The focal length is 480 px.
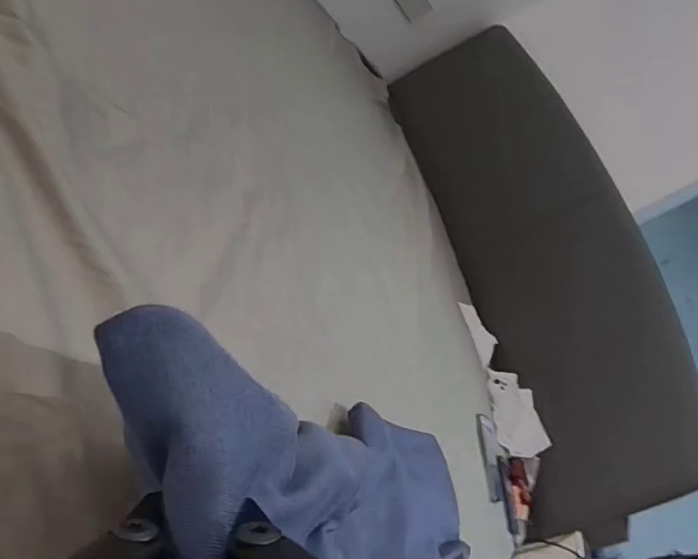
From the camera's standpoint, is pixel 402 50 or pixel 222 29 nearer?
pixel 222 29

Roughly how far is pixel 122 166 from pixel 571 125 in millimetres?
1374

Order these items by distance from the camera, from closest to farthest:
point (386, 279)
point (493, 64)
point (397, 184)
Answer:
point (386, 279), point (397, 184), point (493, 64)

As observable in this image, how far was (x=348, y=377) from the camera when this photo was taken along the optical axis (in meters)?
0.44

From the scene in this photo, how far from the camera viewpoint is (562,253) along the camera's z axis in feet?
4.01

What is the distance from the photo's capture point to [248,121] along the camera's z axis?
0.46 metres

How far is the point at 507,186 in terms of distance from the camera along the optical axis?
4.451ft

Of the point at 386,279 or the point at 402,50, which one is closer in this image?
the point at 386,279

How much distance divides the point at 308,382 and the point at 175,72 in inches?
11.02

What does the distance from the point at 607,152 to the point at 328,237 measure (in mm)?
1146

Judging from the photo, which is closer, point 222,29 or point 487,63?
point 222,29

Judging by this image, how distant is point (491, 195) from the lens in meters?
1.37

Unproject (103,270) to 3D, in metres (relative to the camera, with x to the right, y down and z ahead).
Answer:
(-0.121, -0.005, 0.220)

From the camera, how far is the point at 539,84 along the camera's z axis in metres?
1.40

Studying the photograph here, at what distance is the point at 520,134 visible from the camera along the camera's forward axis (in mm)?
1386

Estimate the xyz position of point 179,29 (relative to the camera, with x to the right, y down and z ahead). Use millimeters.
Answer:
(-153, -248, 415)

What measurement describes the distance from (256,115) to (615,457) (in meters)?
1.07

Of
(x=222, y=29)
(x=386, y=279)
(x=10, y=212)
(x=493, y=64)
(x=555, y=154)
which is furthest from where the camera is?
(x=493, y=64)

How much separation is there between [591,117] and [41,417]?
157.1 cm

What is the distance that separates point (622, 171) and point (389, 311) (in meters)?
1.03

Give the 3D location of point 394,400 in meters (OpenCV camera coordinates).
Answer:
(0.053, 0.130, 0.525)

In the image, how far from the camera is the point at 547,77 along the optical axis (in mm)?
1454

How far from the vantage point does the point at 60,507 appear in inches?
5.95
